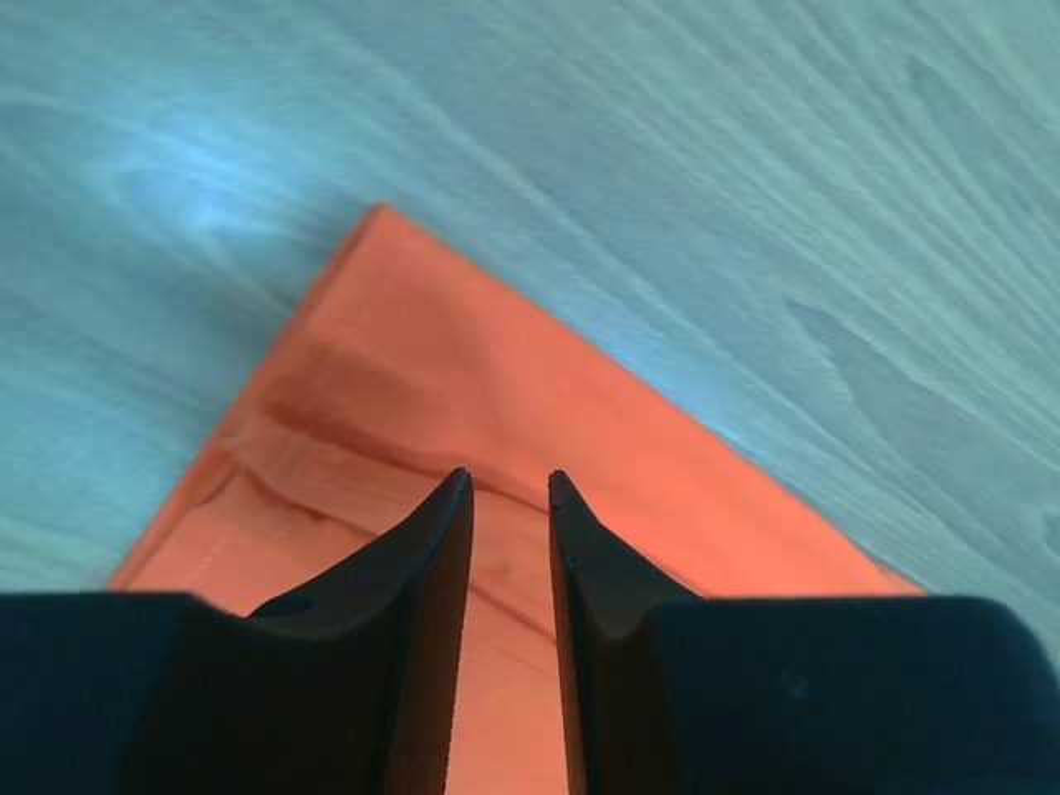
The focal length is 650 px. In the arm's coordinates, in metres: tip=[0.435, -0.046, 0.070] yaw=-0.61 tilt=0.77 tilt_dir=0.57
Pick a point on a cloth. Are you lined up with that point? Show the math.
Cloth: pixel (497, 383)
Where the gripper would land if it went straight down: (455, 439)
Error right in the picture ≈ 0.013 m
Error up in the picture ≈ 0.016 m
Picture right, in the arm's axes = (cos(yaw), sin(yaw)) = (cos(-0.61), sin(-0.61)) = (0.820, -0.573)
Picture up, in the arm's axes = (-sin(yaw), cos(yaw)) = (0.573, 0.820)
Move = error right × picture right + error up × picture up = 0.013 × (0.820, -0.573) + 0.016 × (0.573, 0.820) = (0.020, 0.006) m
Target = tip + move = (0.435, -0.046) + (0.020, 0.006) = (0.455, -0.040) m
Distance to move = √(0.020² + 0.006²) = 0.021 m
Lined up (within 0.02 m)? 0.021 ≥ 0.02, so no
